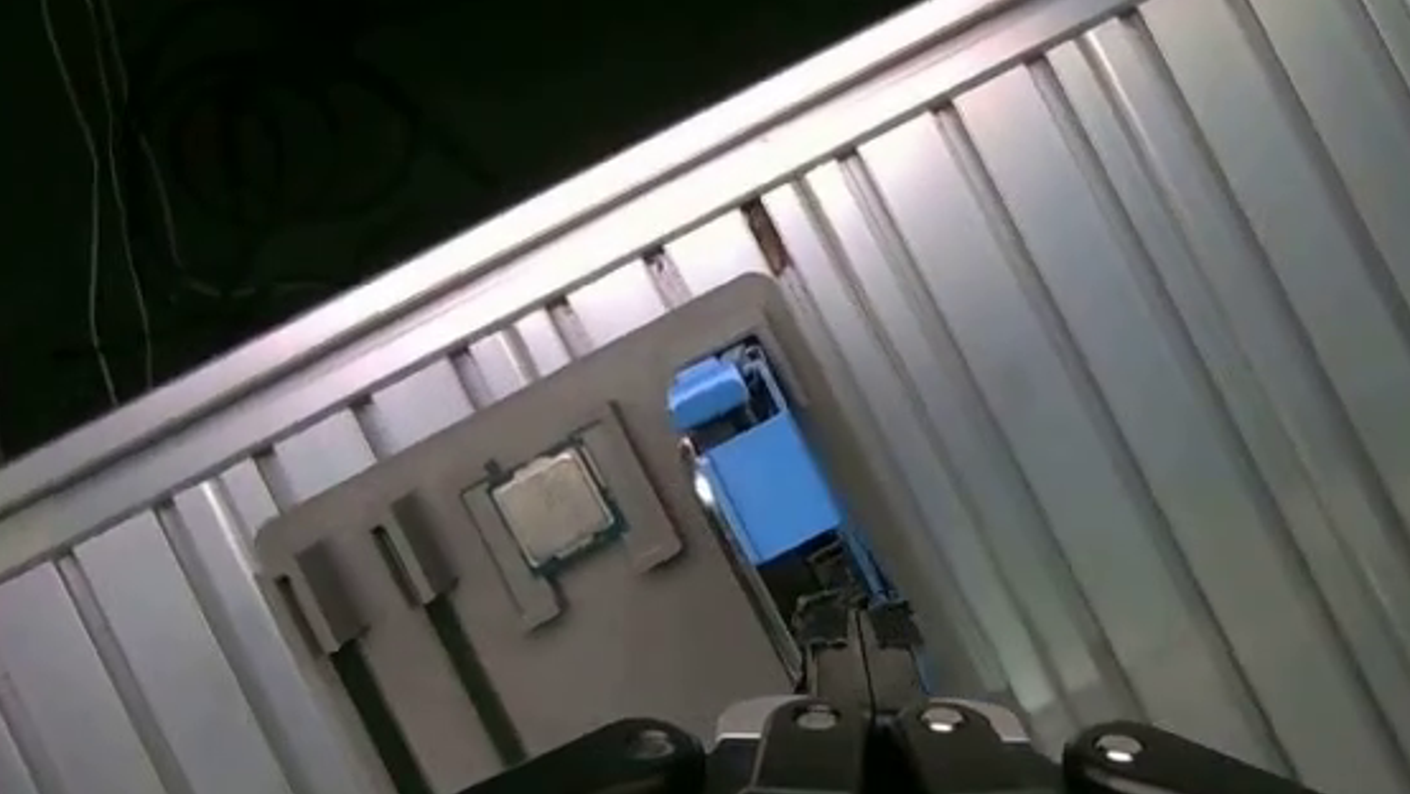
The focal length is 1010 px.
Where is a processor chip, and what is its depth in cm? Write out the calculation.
Pixel: (551, 500)
Edge pixels: (531, 465), (577, 550)
Span in pixels = sqrt((577 - 531)^2 + (550 - 465)^2) = 97 px
True span: about 3.3 cm
Distance from the camera = focal length * true span / span in pixels = 1010 * 3.3 / 97 = 34.4 cm
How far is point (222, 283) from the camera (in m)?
1.189
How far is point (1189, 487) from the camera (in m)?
0.371
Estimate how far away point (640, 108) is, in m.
1.198
